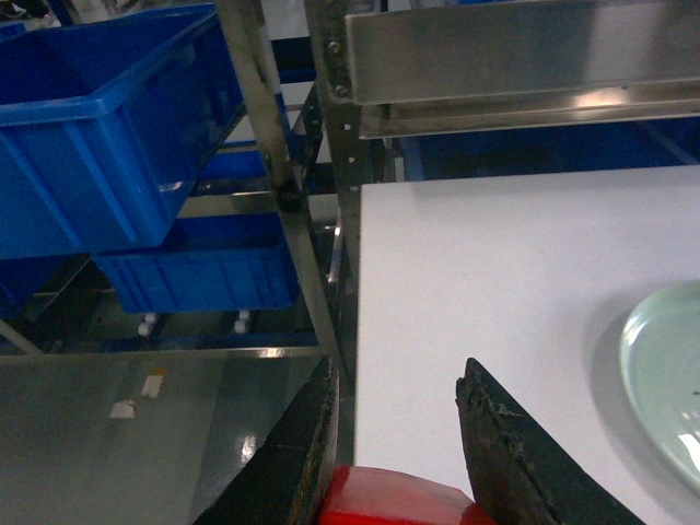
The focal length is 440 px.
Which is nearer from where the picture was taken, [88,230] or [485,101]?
[485,101]

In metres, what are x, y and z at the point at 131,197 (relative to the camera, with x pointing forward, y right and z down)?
(0.455, -0.235, -0.078)

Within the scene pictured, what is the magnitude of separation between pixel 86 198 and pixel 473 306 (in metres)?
0.40

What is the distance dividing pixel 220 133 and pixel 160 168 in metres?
0.24

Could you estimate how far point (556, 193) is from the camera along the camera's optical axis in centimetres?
45.2

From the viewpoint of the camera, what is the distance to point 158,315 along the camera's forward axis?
102.1cm

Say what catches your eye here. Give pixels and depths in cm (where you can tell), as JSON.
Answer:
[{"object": "green plate", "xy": [667, 383], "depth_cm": 30.2}, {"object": "red block", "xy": [394, 498]}]

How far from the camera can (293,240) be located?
68.4 centimetres

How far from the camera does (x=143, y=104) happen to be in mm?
470

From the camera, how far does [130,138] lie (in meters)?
0.44

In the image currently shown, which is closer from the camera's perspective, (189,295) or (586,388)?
(586,388)

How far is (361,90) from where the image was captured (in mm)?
357

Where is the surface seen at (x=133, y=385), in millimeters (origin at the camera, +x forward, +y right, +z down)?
(1208, -617, 316)

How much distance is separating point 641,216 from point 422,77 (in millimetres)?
255

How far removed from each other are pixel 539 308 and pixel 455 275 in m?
0.08

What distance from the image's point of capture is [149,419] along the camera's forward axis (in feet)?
3.72

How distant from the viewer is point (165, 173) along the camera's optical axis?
0.52 m

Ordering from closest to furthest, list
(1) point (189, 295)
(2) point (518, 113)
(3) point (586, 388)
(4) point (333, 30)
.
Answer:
(3) point (586, 388)
(2) point (518, 113)
(4) point (333, 30)
(1) point (189, 295)
